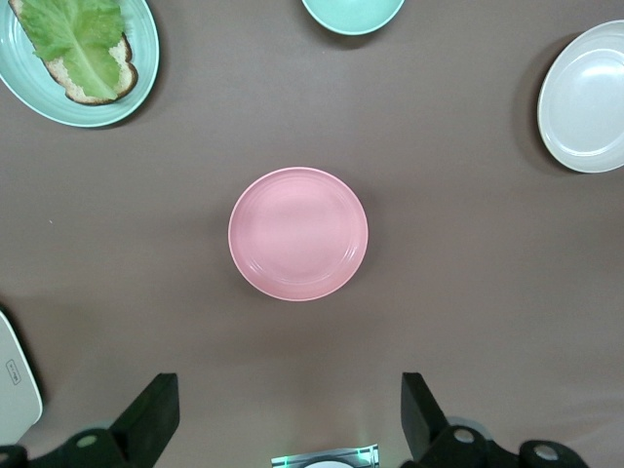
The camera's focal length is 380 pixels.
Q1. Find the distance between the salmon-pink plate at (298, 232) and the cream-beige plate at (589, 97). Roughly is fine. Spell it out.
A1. forty-five centimetres

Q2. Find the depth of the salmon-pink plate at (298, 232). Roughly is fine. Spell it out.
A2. fifty-six centimetres

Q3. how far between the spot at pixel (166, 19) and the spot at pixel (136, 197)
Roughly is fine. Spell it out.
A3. twenty-three centimetres

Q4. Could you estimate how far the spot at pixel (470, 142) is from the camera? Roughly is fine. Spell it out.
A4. fifty-four centimetres

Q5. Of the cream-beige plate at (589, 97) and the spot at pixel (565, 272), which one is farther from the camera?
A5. the spot at pixel (565, 272)

